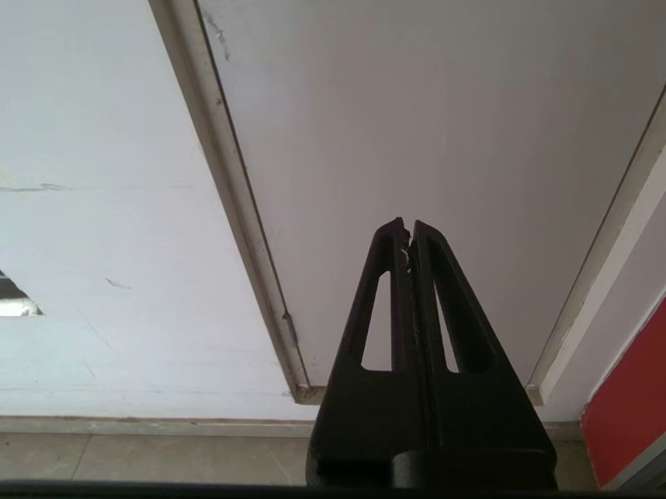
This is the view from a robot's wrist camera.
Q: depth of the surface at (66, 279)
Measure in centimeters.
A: Approx. 77.1 centimeters
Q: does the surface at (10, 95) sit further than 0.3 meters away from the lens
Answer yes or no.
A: Yes
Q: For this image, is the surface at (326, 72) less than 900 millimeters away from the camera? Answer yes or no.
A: Yes
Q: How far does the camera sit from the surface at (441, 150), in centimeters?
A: Approx. 56.5 centimeters
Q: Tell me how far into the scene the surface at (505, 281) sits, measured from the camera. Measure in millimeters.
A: Approx. 741 millimeters
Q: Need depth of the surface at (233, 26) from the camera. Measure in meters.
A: Approx. 0.478 meters
